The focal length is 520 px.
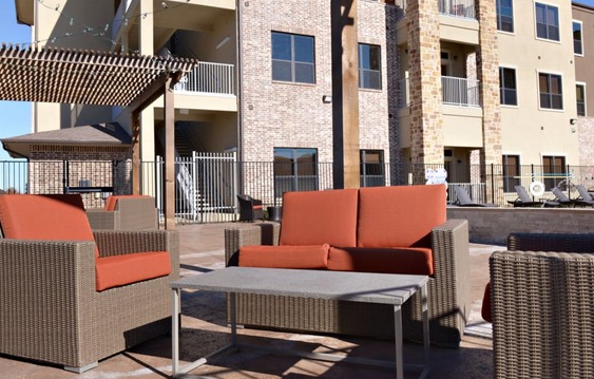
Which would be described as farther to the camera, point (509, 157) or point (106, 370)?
point (509, 157)

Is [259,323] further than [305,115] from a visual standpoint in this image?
No

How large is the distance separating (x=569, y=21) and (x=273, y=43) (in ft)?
45.0

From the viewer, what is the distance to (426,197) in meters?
3.96

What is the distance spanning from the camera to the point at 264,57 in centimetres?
1596

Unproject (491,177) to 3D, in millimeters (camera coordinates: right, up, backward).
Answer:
(6829, 413, -18611)

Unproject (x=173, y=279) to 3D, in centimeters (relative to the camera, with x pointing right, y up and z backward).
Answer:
(-90, -65, -377)

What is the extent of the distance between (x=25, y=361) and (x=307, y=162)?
44.8ft

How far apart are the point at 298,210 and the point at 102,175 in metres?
14.0

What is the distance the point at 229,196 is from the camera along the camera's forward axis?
642 inches

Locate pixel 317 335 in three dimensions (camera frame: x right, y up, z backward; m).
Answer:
(0.14, -1.04, -3.76)

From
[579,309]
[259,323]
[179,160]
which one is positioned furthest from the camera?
[179,160]

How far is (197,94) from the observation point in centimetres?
1501

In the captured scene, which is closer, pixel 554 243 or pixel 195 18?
pixel 554 243

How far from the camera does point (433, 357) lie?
10.5 ft

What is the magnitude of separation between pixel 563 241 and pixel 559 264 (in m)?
1.20

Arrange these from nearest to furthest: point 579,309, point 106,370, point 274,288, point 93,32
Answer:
point 579,309
point 274,288
point 106,370
point 93,32

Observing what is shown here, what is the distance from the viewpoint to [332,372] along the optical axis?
301cm

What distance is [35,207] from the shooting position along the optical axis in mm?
3661

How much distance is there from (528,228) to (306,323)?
249 inches

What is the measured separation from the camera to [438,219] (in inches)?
152

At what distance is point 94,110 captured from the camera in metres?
19.7

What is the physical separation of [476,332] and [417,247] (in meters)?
0.70
